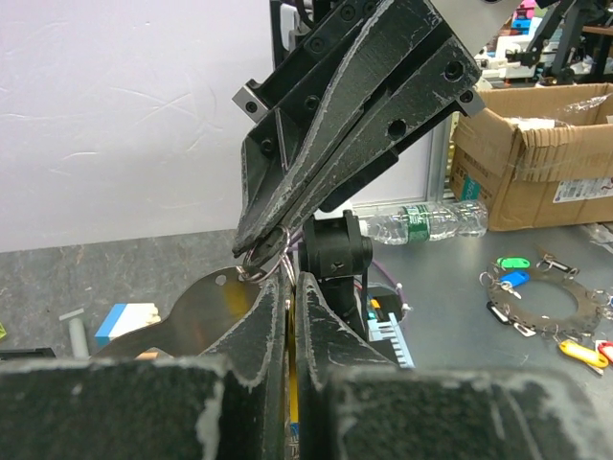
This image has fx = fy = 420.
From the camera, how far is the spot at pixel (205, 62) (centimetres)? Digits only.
68.6

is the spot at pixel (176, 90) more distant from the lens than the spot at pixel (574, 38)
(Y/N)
N

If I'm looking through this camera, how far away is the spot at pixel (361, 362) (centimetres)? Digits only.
7.4

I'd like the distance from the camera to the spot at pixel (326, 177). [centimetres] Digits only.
15.7

